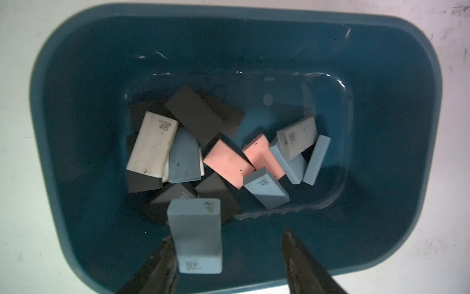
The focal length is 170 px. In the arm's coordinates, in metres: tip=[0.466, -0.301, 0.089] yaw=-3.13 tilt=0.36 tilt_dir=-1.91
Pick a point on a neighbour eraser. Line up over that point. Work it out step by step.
Neighbour eraser: pixel (222, 159)
Where the gripper would land: (224, 192)
Gap right in the image ≈ -0.001 m
Gap up in the image ≈ 0.029 m
Image right, in the arm's axes = (cos(yaw), sin(yaw)) = (cos(-3.13), sin(-3.13)) = (-1.000, -0.012)
Image up, in the arm's axes = (-sin(yaw), cos(yaw)) = (0.012, -1.000)
Move = gap right × image right + gap up × image up = -0.001 × (-1.000, -0.012) + 0.029 × (0.012, -1.000) = (0.001, -0.029) m
New position = tip + move = (0.466, -0.301) + (0.001, -0.029) = (0.467, -0.330) m
Length of the move = √(0.001² + (-0.029)²) = 0.029 m
Lined up to begin with (within 0.02 m)? 0.029 ≥ 0.02, so no
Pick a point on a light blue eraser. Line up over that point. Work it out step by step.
Light blue eraser: pixel (323, 140)
Where the gripper would land: (224, 192)
Gap right in the image ≈ 0.092 m
Gap up in the image ≈ 0.046 m
Image right, in the arm's axes = (cos(yaw), sin(yaw)) = (cos(-3.13), sin(-3.13)) = (-1.000, -0.012)
Image up, in the arm's axes = (-sin(yaw), cos(yaw)) = (0.012, -1.000)
Move = gap right × image right + gap up × image up = 0.092 × (-1.000, -0.012) + 0.046 × (0.012, -1.000) = (-0.091, -0.047) m
New position = tip + move = (0.466, -0.301) + (-0.091, -0.047) = (0.375, -0.348) m
Length of the move = √((-0.091)² + (-0.047)²) = 0.102 m
Lined up to begin with (within 0.02 m)? 0.102 ≥ 0.02, so no
